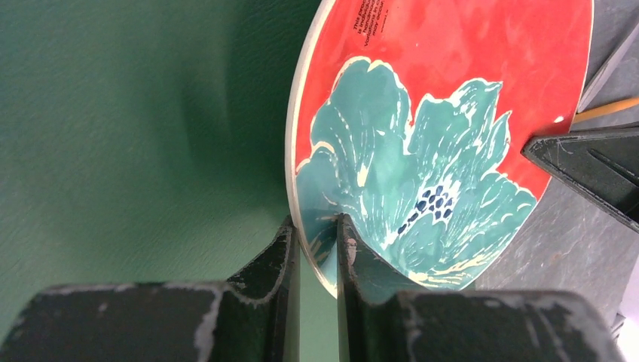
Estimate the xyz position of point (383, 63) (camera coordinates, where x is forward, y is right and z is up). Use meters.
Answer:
(0.142, 0.025, 0.052)

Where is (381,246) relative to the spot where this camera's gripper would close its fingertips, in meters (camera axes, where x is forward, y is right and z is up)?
(0.030, 0.033, -0.017)

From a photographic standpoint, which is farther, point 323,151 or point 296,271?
point 323,151

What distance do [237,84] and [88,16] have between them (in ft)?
0.172

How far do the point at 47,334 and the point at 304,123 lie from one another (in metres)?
0.093

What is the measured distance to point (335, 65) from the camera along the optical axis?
0.121 metres

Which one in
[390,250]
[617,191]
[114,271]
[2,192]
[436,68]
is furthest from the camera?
[617,191]

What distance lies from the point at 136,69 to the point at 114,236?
0.067m

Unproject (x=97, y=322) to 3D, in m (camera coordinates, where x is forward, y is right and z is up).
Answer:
(0.031, -0.022, -0.014)

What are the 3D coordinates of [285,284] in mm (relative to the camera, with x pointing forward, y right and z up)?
(77, -9, -24)

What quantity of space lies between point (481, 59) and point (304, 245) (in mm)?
143

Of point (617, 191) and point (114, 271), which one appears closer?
point (114, 271)

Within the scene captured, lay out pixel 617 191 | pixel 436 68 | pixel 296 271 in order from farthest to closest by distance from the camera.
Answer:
1. pixel 617 191
2. pixel 436 68
3. pixel 296 271

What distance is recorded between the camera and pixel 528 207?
244 mm

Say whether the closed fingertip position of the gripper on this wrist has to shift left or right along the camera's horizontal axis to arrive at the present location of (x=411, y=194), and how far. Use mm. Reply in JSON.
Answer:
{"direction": "right", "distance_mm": 51}

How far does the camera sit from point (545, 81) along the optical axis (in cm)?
20.8

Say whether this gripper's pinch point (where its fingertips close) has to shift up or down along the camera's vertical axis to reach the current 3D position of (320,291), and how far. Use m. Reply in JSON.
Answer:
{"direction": "down", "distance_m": 0.048}

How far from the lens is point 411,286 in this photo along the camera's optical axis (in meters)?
0.075

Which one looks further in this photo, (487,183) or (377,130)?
(487,183)

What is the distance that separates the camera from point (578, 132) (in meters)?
0.215

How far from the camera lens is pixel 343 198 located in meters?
0.149

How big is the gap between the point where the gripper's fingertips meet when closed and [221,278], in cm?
5.9

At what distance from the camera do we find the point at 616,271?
0.472 metres

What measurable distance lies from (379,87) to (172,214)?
106mm

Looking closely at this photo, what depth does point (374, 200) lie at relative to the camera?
0.167 metres

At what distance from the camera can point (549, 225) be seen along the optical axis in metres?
0.317

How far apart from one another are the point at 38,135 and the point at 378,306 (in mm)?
128
